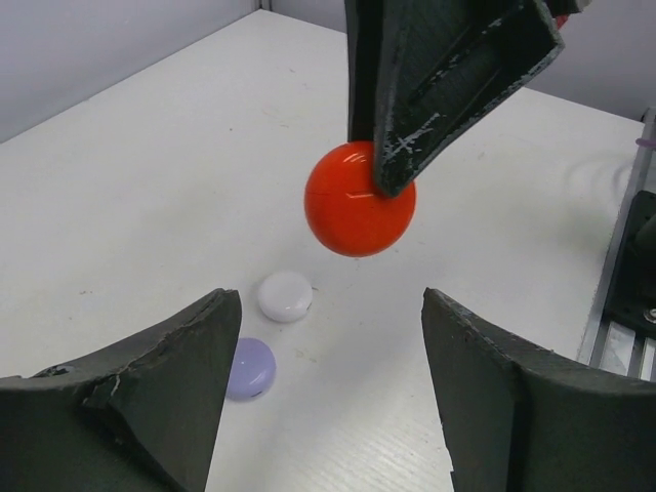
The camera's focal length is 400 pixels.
Query: What margin of depth does the point at (275, 328) have over the point at (149, 419)?
Result: 27.8cm
Query: What margin of depth does the point at (101, 25) have over the point at (55, 326)?
Result: 23.3cm
Query: What margin of depth does the point at (111, 320) have over the point at (640, 422)?
Result: 31.6cm
Query: From the camera's point of view, is the point at (381, 294) more than 20cm away? (Y/N)
Result: Y
